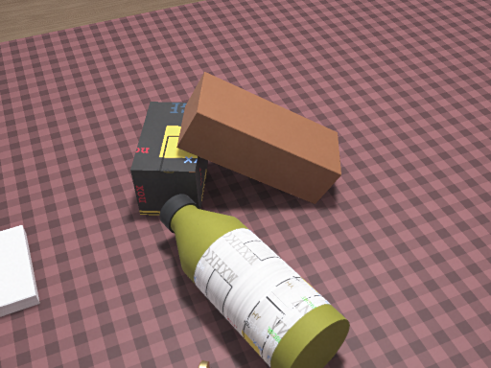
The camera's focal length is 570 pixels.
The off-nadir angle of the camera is 45°.
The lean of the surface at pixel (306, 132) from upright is 62°.
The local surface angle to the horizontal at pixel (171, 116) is 0°.
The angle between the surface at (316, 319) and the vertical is 84°.
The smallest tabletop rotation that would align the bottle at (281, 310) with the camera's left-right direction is 51°.
